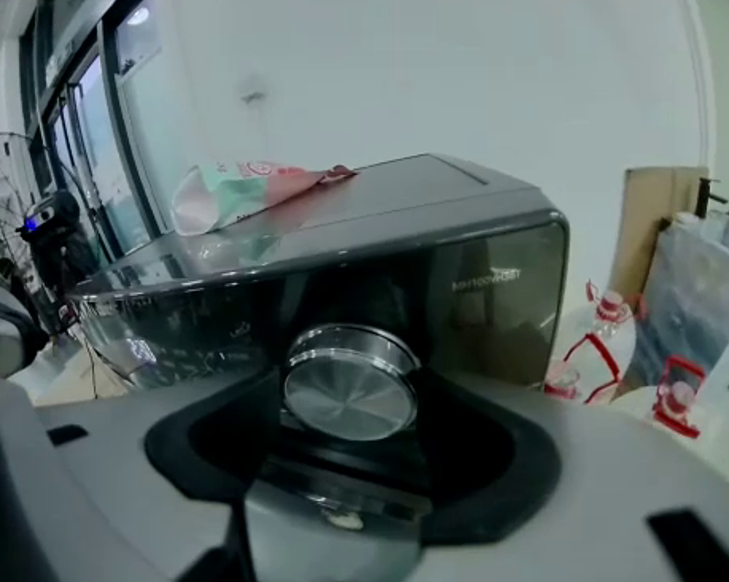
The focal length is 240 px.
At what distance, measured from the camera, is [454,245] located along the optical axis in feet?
0.272

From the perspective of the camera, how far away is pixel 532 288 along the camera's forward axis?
0.088m

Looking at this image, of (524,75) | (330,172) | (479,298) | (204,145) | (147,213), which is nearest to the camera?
(479,298)

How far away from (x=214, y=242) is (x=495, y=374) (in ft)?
0.612

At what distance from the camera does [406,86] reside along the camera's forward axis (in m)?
0.571

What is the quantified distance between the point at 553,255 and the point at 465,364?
0.202ft

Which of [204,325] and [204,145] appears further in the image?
[204,145]

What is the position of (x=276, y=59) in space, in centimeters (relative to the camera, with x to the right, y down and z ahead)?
(-29.3, -77.5, 54.9)

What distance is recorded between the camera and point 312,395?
10.1 centimetres

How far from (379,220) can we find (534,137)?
2.781 ft

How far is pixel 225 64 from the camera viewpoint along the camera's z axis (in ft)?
1.834

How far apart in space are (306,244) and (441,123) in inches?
29.83

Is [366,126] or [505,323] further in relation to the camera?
[366,126]

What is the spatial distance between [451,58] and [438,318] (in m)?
0.841

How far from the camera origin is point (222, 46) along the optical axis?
0.516 metres

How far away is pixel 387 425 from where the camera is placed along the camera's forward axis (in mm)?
105

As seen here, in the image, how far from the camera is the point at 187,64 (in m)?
0.551

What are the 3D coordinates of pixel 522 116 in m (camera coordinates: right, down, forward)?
(0.517, -0.527, 0.562)

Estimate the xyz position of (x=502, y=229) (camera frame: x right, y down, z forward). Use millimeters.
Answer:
(50, -21, 79)

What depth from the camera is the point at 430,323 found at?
0.327ft

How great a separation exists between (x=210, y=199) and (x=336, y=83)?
680 millimetres

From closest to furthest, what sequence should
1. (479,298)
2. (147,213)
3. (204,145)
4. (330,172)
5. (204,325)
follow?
(479,298), (204,325), (330,172), (204,145), (147,213)

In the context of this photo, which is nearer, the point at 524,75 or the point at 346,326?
the point at 346,326
